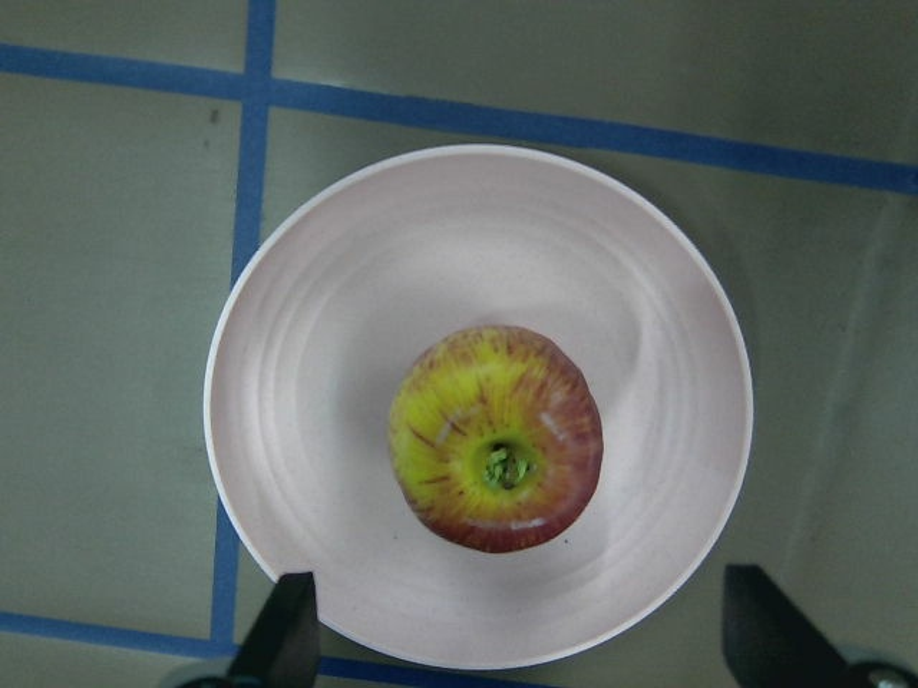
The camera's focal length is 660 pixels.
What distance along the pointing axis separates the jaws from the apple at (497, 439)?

Approximately 4.0 centimeters.

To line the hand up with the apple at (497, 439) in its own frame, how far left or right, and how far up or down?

0.2 centimeters to the left, then 2.6 centimeters up.

